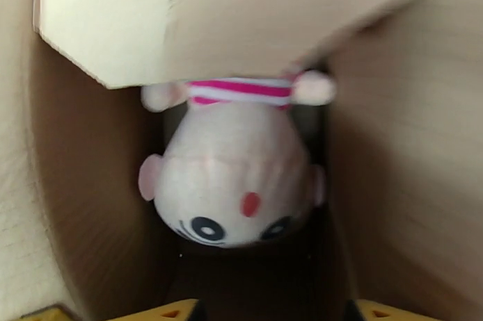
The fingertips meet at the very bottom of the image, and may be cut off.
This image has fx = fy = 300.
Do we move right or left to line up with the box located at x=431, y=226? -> I'm going with right.
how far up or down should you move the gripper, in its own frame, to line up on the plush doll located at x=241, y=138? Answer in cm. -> Move 4.1 cm up.
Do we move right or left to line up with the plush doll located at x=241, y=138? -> I'm going with left.
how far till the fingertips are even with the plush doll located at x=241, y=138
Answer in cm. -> The plush doll located at x=241, y=138: 5.0 cm.
